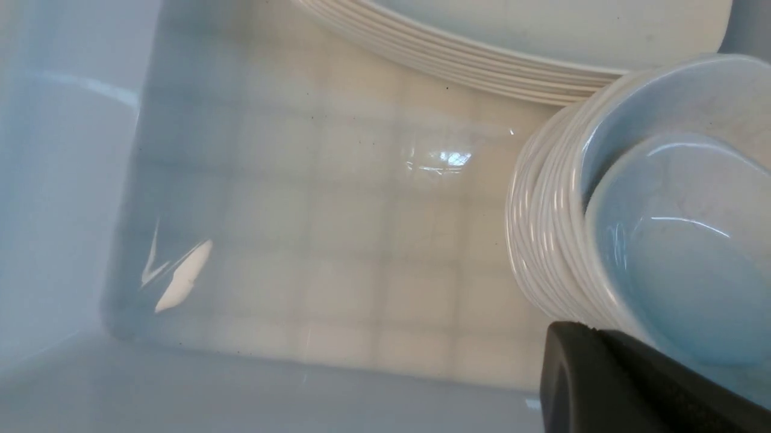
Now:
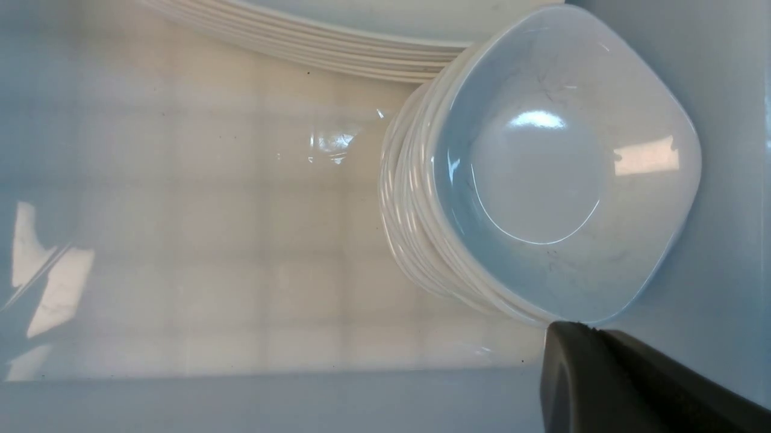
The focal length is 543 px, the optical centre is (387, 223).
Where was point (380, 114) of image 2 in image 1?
[512, 133]
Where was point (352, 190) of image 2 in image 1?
[476, 205]
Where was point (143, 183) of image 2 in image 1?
[286, 178]
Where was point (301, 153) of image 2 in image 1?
[431, 164]
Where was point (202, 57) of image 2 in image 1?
[352, 66]
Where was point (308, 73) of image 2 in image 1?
[447, 88]
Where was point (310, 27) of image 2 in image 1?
[466, 45]
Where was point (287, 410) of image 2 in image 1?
[390, 410]
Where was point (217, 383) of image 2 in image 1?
[330, 373]
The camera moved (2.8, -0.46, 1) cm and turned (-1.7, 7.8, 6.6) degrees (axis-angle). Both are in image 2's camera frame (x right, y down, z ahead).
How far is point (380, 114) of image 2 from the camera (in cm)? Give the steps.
Same point in image 1: (512, 133)
Lens distortion: small
With the camera's turn undone = (512, 133) rotated by (1.7, -7.8, -6.6) degrees = (425, 109)
Disparity in x = 425 − 380 = 45 px
Pixels from centre = 425 − 387 = 38 px
Depth = (focal length × move right − pixels from centre × move ahead) / disparity = (543 × 2.8 − 38 × 1) / 45 = (1520.4 − 38) / 45 = 1482.4 / 45 = 32.9 cm
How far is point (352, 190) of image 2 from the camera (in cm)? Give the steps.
Same point in image 1: (476, 205)
Lens distortion: small
With the camera's turn undone = (476, 205) rotated by (1.7, -7.8, -6.6) degrees = (398, 183)
Disparity in x = 398 − 352 = 46 px
Pixels from centre = 398 − 387 = 11 px
Depth = (focal length × move right − pixels from centre × move ahead) / disparity = (543 × 2.8 − 11 × 1) / 46 = (1520.4 − 11) / 46 = 1509.4 / 46 = 32.8 cm
